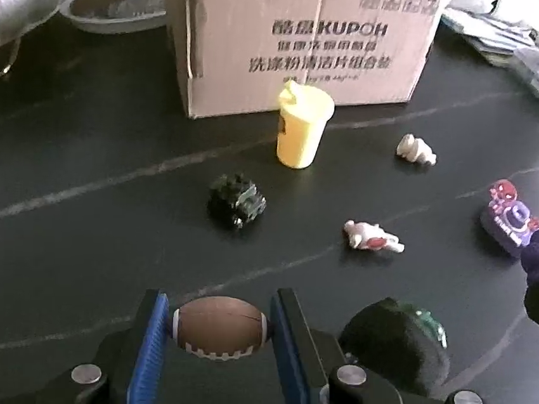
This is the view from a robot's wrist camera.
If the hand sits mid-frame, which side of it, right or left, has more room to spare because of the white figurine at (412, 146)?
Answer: left
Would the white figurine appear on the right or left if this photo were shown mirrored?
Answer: left
